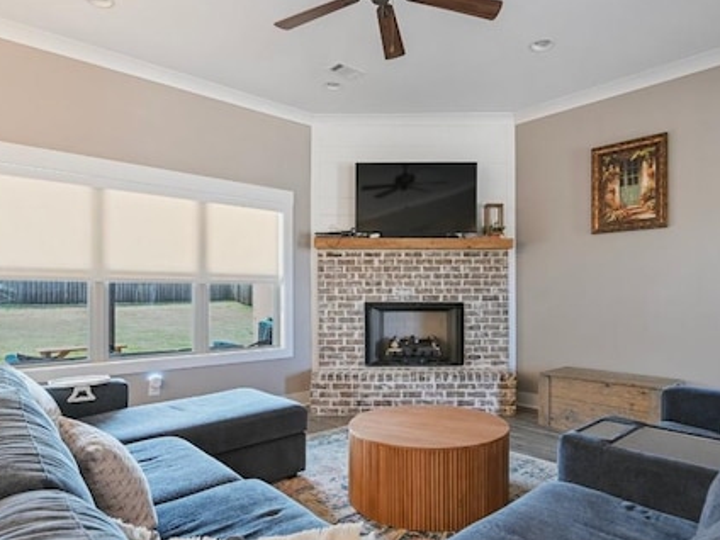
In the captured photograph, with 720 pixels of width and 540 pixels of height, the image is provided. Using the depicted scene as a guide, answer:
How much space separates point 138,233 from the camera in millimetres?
4182

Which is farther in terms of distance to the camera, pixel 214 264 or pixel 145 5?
pixel 214 264

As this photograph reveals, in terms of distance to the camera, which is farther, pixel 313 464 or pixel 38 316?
pixel 38 316

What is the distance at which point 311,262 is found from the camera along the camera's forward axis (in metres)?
5.02

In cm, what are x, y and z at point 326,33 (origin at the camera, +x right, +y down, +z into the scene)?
(-21, -163, 350)

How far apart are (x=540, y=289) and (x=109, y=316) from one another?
3.80 metres

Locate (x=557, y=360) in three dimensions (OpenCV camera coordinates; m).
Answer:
(1.91, 0.87, 4.41)

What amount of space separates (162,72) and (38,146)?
110 cm

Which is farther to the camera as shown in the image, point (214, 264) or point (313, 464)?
point (214, 264)

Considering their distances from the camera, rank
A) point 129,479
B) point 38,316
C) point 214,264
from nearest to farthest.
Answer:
point 129,479 → point 38,316 → point 214,264

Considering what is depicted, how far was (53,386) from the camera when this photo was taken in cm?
282

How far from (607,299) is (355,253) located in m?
2.41

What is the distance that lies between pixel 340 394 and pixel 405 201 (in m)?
1.99

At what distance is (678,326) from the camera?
362 cm

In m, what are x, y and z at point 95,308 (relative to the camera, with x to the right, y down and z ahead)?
(-2.02, 0.31, 3.97)

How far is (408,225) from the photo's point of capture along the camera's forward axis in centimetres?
478

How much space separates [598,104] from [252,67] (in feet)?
9.82

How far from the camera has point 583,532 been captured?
1.41 m

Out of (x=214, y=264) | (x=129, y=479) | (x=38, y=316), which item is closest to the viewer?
(x=129, y=479)

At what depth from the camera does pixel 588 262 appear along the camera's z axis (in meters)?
4.24

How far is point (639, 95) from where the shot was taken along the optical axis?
3.95 m

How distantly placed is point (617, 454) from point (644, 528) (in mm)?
343

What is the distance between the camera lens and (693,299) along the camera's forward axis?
3.55 metres
